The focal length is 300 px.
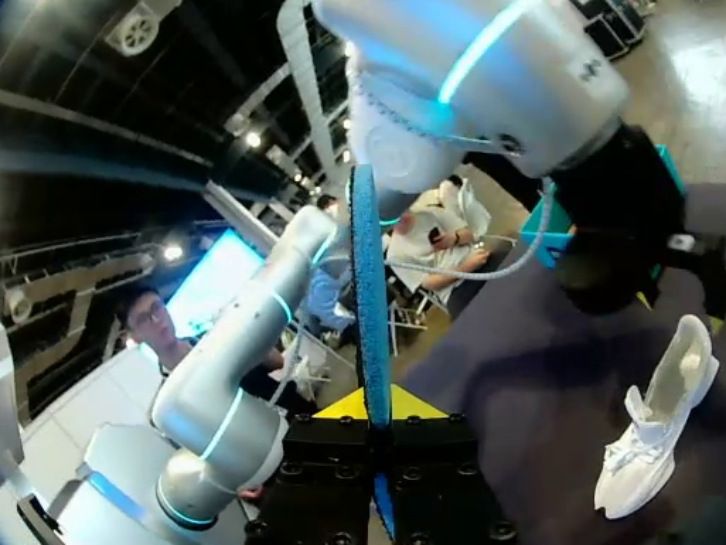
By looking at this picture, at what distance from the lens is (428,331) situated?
277.7cm

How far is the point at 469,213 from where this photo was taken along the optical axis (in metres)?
2.160

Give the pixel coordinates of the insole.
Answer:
[370,313]

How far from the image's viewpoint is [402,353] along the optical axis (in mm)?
2896

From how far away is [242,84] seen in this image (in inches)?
182.66

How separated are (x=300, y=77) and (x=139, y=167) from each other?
353.1 cm

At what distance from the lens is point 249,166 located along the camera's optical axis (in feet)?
23.121

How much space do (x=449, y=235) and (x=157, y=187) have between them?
5756 mm

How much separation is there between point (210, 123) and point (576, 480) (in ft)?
21.767

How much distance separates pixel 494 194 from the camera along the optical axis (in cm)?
366.8

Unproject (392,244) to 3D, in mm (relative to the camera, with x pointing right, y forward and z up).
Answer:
(170, 1706, 163)

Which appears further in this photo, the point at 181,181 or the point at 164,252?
the point at 164,252

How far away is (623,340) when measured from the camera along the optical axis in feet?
1.243

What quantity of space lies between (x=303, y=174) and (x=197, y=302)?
6.789 metres

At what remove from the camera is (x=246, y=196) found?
7.022 meters

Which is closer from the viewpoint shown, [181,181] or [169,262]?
[181,181]

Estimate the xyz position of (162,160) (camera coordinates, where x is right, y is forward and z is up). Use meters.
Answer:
(-3.854, 4.440, 2.118)
